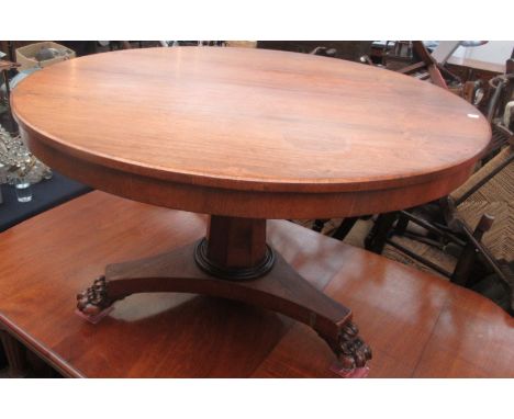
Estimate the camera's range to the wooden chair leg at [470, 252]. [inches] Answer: Roughly 85.9in from the viewpoint.
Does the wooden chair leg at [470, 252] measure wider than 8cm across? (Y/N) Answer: N
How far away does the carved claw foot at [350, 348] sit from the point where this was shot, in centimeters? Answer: Depth: 180.4cm.
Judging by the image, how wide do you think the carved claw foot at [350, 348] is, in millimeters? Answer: Looks like 78mm.
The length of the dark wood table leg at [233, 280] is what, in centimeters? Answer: 68.0cm, roughly.
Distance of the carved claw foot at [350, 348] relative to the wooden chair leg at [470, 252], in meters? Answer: The distance is about 0.614m.
